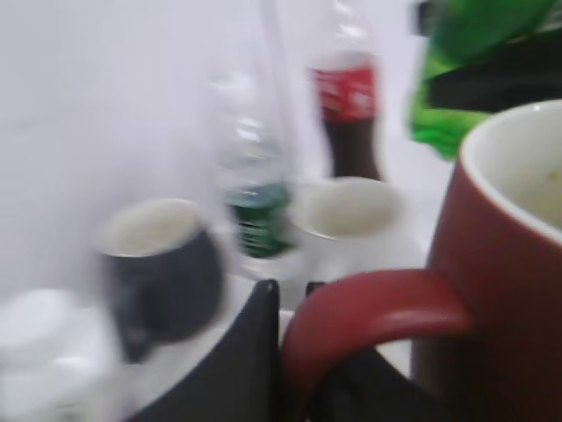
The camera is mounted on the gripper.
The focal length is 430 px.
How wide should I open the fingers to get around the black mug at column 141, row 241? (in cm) It measures about 8.3 cm.
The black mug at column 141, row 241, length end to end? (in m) It comes to about 0.118 m.
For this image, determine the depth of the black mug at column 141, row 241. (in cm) Around 35.7 cm.
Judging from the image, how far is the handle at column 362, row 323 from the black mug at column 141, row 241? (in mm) I get 315 mm.
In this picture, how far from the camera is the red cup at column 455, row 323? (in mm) Roughly 70 mm.
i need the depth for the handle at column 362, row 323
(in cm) Roughly 6.9 cm from the viewpoint.
